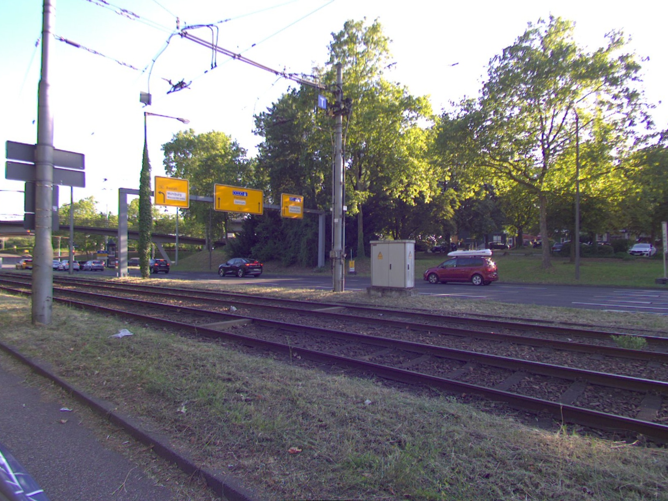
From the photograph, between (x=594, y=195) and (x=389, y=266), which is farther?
(x=594, y=195)

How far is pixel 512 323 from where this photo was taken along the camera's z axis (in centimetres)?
893

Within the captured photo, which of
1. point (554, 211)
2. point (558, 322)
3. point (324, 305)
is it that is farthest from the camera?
point (554, 211)

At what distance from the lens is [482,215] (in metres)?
54.1

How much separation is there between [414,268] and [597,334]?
19.2 feet

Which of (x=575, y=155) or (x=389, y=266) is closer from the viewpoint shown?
(x=389, y=266)

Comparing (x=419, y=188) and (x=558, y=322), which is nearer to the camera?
(x=558, y=322)

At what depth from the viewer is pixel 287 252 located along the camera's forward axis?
4567cm

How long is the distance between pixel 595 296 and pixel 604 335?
10386mm

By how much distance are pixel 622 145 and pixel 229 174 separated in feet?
121

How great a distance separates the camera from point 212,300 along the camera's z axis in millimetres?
15548

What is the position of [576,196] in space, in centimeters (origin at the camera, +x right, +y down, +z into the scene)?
(1813, -390, 3120)

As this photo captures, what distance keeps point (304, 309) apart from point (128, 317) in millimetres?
4820

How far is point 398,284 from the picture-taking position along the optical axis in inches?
512

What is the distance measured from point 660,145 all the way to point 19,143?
29.3 m

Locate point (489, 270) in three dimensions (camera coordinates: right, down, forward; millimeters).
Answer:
(8621, 1092, 23099)

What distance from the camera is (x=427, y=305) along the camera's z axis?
11.5 m

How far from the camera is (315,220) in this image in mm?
45842

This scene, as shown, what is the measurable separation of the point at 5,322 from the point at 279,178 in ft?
129

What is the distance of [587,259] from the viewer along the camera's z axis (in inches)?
1722

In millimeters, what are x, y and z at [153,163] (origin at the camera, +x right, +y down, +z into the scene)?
(-12271, -5713, 28232)

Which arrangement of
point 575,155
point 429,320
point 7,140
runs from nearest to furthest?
point 7,140 → point 429,320 → point 575,155

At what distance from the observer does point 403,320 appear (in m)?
10.2
